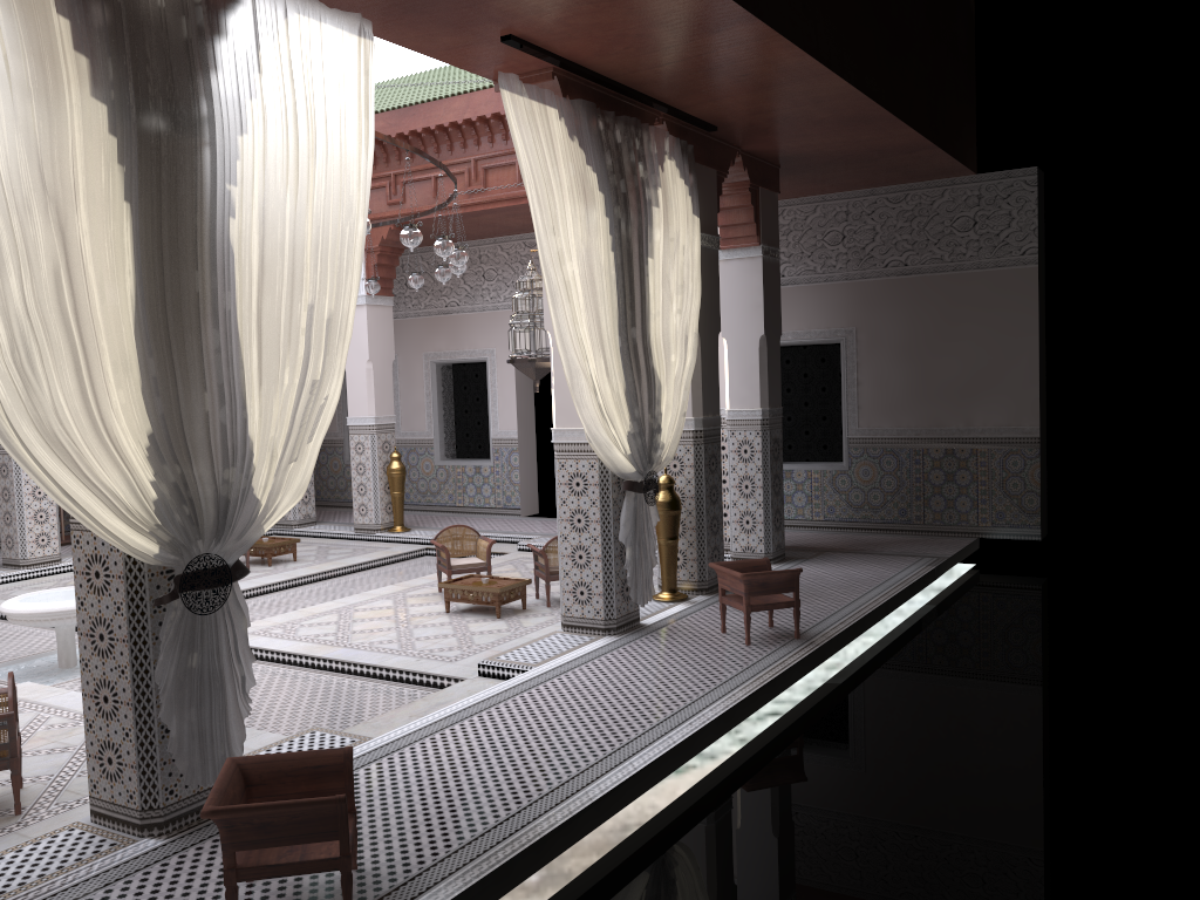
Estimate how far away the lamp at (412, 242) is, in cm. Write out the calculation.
Opposite edges: (409, 223), (419, 289)
Physical size ≈ 32.6 cm
Size in the image = √((419 - 409)² + (289 - 223)²) = 67 px
Focal length ≈ 1040 px
Depth = focal length · physical size / size in the image = 1040 · 32.6 / 67 = 506.0 cm
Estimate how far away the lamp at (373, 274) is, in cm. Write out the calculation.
Opposite edges: (367, 231), (377, 294)
Physical size ≈ 33.0 cm
Size in the image = √((377 - 367)² + (294 - 231)²) = 64 px
Depth = focal length · physical size / size in the image = 1040 · 33.0 / 64 = 536.2 cm
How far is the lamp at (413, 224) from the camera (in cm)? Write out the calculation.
Opposite edges: (405, 153), (420, 245)
Physical size ≈ 32.4 cm
Size in the image = √((420 - 405)² + (245 - 153)²) = 93 px
Depth = focal length · physical size / size in the image = 1040 · 32.4 / 93 = 362.3 cm
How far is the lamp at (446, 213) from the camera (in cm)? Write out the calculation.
Opposite edges: (446, 176), (442, 262)
Physical size ≈ 32.3 cm
Size in the image = √((446 - 442)² + (262 - 176)²) = 86 px
Depth = focal length · physical size / size in the image = 1040 · 32.3 / 86 = 390.6 cm
